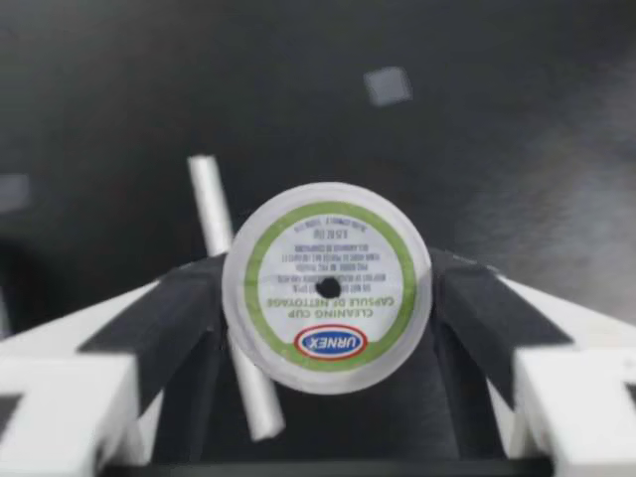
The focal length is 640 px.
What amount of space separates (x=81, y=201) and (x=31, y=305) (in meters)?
0.058

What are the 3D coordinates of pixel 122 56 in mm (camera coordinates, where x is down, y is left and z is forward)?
(-98, 117, 345)

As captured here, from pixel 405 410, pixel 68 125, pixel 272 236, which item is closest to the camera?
pixel 272 236

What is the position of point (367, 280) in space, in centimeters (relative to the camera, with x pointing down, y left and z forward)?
(0.8, -0.5, 11.4)

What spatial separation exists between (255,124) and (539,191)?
146 millimetres

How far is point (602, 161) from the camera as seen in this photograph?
0.306 metres

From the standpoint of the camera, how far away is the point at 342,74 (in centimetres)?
32.9

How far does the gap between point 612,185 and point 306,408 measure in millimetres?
180

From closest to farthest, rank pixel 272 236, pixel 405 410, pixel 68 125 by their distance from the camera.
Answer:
pixel 272 236
pixel 405 410
pixel 68 125

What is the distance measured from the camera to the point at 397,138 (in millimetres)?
318

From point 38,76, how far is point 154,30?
69 mm

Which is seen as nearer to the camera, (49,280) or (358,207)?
(358,207)

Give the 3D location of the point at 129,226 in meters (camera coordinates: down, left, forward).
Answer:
(-0.005, 0.106, 0.323)

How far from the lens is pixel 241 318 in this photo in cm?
11.4

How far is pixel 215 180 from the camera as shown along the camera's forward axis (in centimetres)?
32.3

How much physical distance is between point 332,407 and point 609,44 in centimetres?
22.6

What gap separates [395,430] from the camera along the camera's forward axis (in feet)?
0.947

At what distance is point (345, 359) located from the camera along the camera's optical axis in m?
0.114

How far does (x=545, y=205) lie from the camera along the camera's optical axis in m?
0.304

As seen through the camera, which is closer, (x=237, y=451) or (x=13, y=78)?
(x=237, y=451)

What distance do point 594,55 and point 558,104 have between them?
0.033 meters

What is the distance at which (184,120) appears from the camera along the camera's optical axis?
33.2cm

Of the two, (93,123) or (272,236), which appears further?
(93,123)
